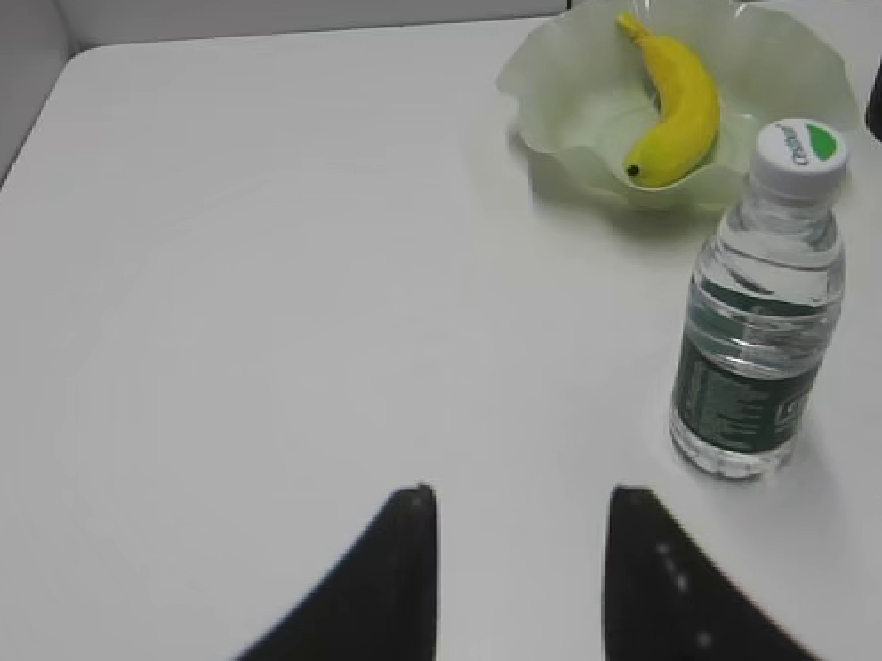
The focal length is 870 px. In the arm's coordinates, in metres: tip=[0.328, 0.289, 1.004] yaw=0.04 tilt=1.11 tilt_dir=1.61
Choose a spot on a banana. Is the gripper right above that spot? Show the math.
Banana: pixel (683, 135)
Going straight down, the gripper lands: below the picture
Error right in the picture: about 0.102 m
Error up in the picture: about 0.374 m
Picture right, in the arm's axes = (cos(yaw), sin(yaw)) = (cos(0.04), sin(0.04)) = (0.999, 0.040)
Picture up, in the arm's axes = (-sin(yaw), cos(yaw)) = (-0.040, 0.999)
Move = error right * picture right + error up * picture up = 0.102 * (0.999, 0.040) + 0.374 * (-0.040, 0.999) = (0.087, 0.378) m
New position = tip + move = (0.328, 0.289) + (0.087, 0.378) = (0.415, 0.667) m
Length of the move = sqrt(0.087^2 + 0.378^2) = 0.388 m
Lined up (within 0.02 m)? 0.388 >= 0.02, so no
